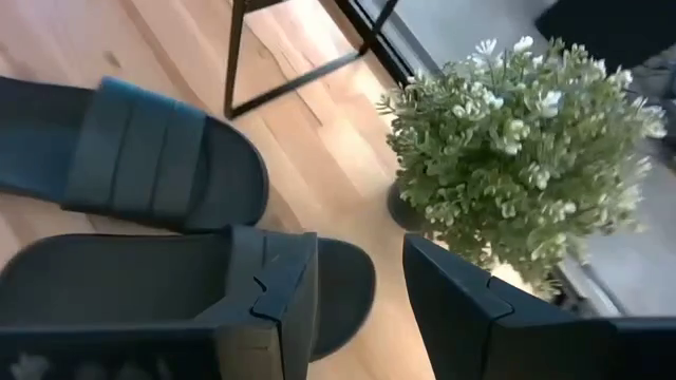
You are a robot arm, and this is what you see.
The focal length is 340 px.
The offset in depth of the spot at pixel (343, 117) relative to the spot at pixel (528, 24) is -2032 mm.
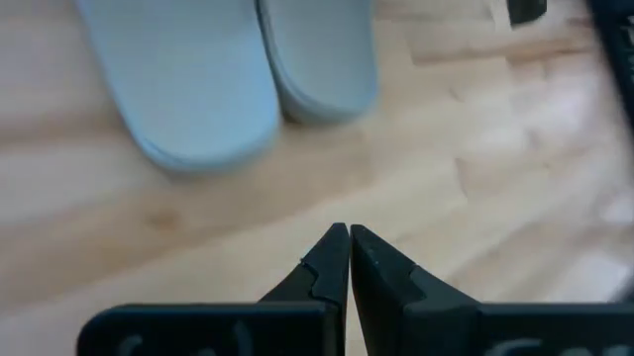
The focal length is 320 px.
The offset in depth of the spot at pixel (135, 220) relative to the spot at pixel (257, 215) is -32 mm.
